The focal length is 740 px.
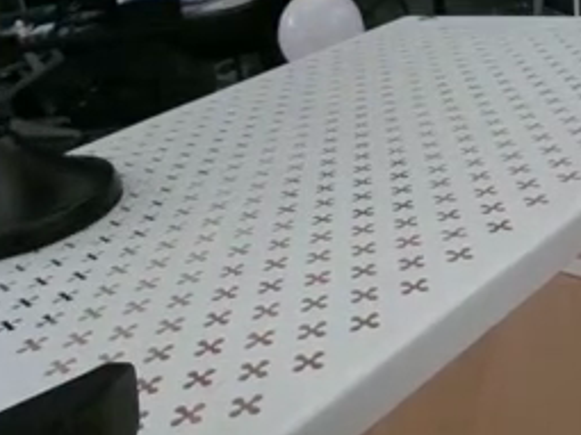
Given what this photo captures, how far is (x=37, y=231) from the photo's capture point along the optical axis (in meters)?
0.23

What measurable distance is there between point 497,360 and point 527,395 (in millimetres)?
30

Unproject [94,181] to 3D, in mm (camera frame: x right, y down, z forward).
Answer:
(-64, -11, 247)

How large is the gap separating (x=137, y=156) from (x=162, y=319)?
13.5 centimetres

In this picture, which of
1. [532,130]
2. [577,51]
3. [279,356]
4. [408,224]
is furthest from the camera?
[577,51]

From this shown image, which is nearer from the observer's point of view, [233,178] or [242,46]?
[233,178]

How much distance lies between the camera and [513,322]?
15.13 inches

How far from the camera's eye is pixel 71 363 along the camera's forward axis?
0.16 meters

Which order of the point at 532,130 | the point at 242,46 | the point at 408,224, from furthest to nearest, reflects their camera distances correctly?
1. the point at 242,46
2. the point at 532,130
3. the point at 408,224

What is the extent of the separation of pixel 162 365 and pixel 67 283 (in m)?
0.06

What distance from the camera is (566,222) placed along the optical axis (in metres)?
0.18

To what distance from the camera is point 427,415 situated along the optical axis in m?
0.33

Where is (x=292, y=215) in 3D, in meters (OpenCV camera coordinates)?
(0.001, 0.000, 0.215)

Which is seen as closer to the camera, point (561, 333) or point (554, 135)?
point (554, 135)

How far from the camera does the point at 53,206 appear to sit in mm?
232

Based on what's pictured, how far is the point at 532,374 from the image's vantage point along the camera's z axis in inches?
13.51

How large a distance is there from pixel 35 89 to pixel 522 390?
6.317 ft

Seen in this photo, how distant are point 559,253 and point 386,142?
0.10 metres

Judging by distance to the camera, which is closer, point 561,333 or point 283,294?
point 283,294

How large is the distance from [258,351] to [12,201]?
0.388ft

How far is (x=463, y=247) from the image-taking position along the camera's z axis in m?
0.17

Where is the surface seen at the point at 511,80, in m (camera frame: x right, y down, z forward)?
(0.088, -0.054, 0.293)

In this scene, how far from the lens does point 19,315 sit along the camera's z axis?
7.48 inches
